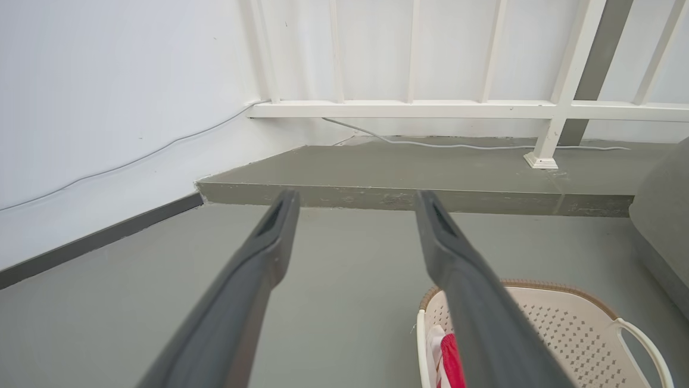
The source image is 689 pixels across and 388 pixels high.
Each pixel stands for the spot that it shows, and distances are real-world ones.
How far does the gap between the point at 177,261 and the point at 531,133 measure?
113.4 centimetres

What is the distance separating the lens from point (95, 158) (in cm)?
67.8

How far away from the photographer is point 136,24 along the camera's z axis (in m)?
0.600

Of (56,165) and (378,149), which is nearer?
(56,165)

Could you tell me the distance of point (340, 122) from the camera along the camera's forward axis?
93.3cm

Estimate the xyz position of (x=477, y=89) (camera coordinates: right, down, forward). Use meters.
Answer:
(0.360, -0.284, 0.771)

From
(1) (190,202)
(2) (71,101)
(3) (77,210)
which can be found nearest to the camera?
(2) (71,101)

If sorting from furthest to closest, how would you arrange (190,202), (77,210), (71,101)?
(190,202)
(77,210)
(71,101)

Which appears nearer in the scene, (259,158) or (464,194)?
(464,194)

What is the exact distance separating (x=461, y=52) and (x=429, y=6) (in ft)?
0.461

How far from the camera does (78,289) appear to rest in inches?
26.04

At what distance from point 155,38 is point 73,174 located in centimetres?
37.5

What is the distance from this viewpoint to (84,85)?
0.602m

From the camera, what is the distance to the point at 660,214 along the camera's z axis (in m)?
0.512

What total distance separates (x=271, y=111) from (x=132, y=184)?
16.21 inches

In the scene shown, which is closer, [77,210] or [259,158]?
[77,210]

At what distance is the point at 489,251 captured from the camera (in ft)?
2.230

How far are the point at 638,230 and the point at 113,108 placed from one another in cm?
117.3

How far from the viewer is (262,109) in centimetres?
82.4

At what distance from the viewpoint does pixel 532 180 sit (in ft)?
2.539

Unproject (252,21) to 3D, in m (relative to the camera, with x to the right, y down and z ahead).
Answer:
(-0.227, -0.429, 0.702)

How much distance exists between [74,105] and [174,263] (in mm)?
414

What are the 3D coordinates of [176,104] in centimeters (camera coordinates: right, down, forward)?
(-42.2, -22.7, 72.1)
